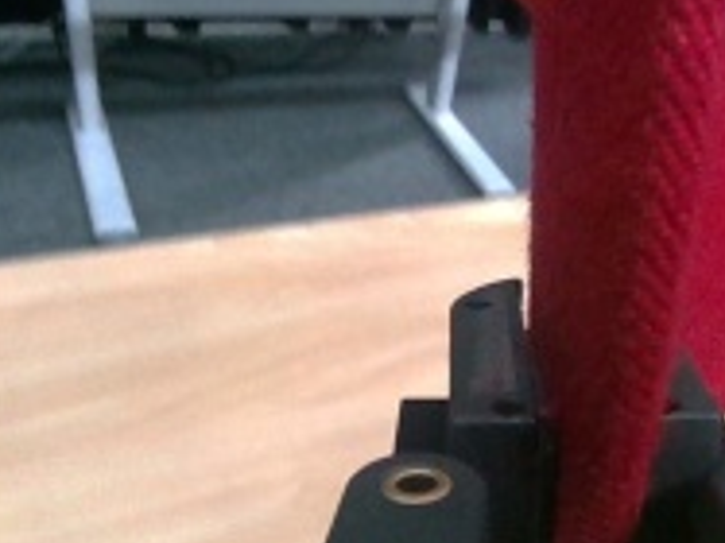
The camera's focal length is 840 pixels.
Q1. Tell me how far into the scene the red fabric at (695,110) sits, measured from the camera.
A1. Approx. 6.1 centimetres.

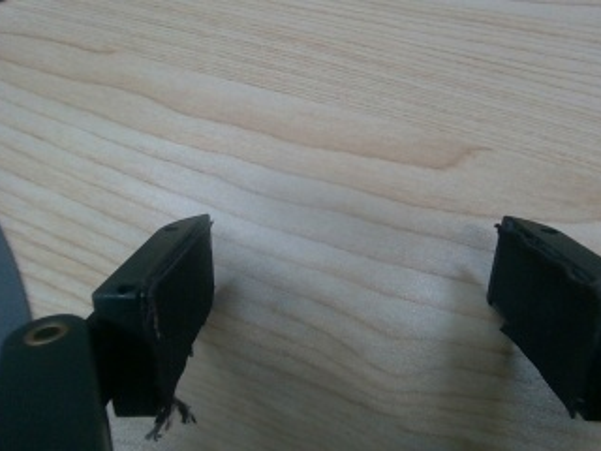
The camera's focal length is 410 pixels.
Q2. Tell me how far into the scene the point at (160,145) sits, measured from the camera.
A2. Approx. 13.2 centimetres.

